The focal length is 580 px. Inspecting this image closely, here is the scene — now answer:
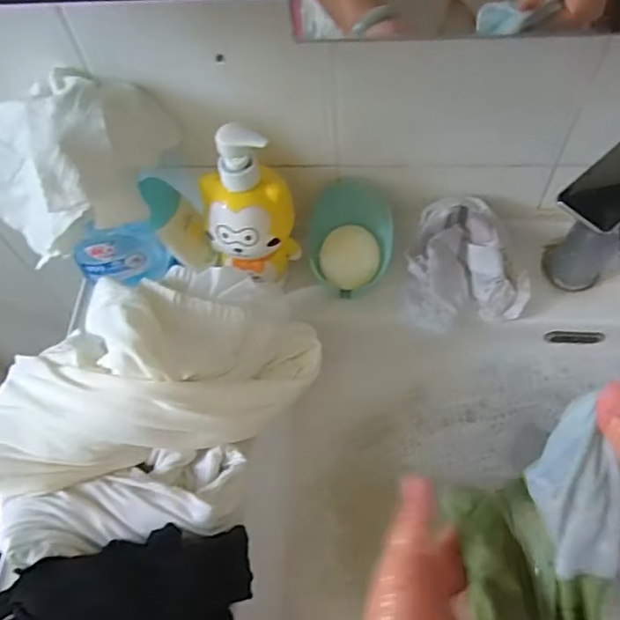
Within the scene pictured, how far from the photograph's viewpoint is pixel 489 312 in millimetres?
557

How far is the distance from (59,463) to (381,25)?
518mm

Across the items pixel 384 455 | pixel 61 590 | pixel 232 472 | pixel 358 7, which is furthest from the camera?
pixel 358 7

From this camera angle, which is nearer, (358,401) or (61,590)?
(61,590)

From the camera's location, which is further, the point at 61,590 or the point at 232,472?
the point at 232,472

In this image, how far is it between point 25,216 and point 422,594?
40.9 cm

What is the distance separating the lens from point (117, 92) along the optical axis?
1.565 ft

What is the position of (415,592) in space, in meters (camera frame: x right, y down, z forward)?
(0.061, 0.164, 0.337)

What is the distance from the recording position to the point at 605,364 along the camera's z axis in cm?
58.6

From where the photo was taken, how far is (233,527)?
447 millimetres

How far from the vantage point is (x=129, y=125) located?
488 millimetres

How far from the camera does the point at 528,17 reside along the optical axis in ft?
1.47

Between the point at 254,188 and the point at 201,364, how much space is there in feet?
0.50

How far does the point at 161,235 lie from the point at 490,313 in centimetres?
32.0

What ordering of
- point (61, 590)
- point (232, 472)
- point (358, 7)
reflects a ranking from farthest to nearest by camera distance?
point (358, 7), point (232, 472), point (61, 590)

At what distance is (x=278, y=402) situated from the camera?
0.49 meters

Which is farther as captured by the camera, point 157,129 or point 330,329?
point 330,329

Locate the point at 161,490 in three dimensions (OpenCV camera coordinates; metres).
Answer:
(-0.112, 0.137, 0.440)

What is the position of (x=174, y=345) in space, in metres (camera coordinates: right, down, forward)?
(-0.099, 0.026, 0.426)

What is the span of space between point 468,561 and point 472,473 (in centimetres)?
21.0

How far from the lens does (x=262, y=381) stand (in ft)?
1.56

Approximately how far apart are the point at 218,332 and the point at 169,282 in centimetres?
6.2

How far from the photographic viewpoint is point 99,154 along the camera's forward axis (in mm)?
448
